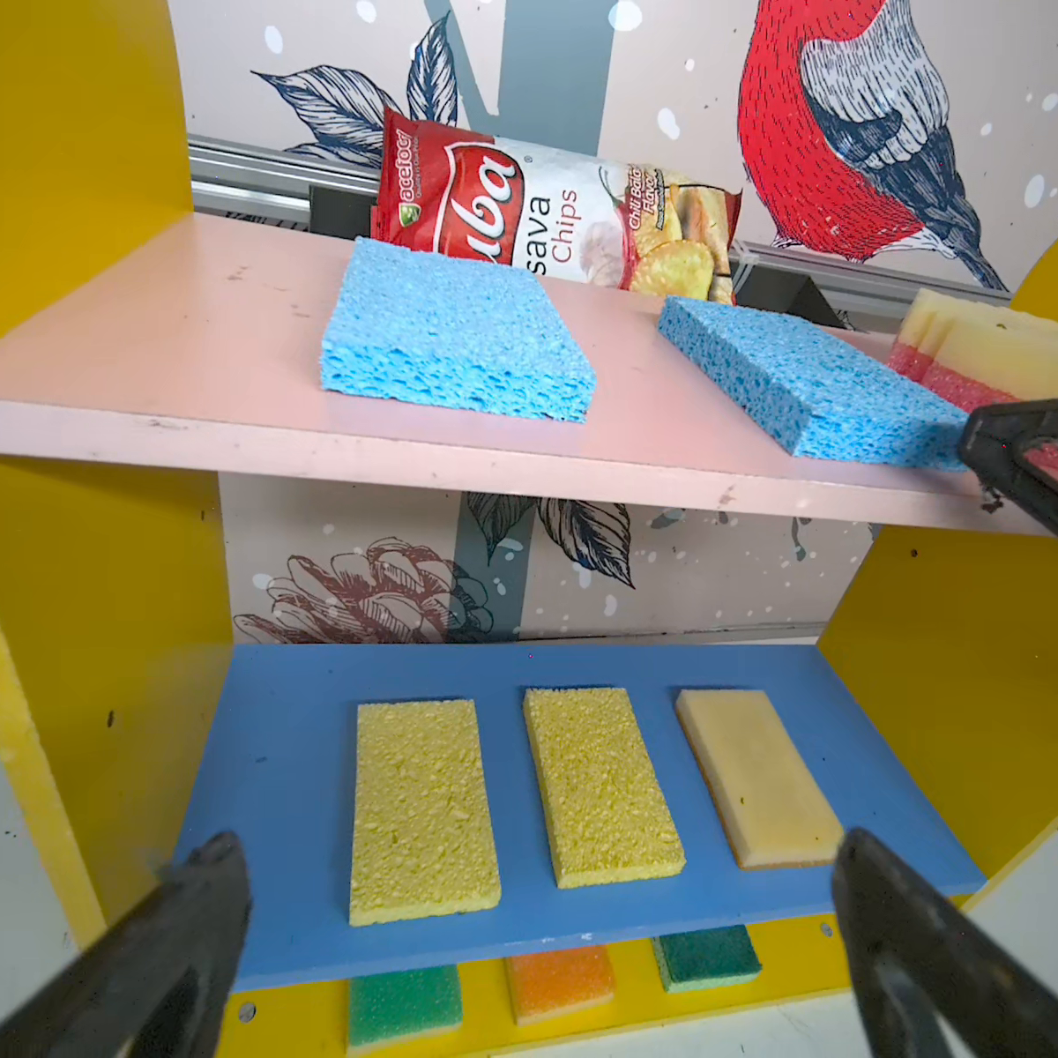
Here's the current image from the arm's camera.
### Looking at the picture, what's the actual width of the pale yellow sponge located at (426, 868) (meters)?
My estimate is 0.074 m.

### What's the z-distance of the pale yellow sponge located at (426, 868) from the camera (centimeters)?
It's roughly 31.2 cm from the lens.

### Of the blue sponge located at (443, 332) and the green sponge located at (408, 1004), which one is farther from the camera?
The green sponge is farther.

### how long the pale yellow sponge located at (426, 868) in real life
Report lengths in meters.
0.118 m end to end.

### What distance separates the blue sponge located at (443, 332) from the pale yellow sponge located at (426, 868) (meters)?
It's about 0.264 m.

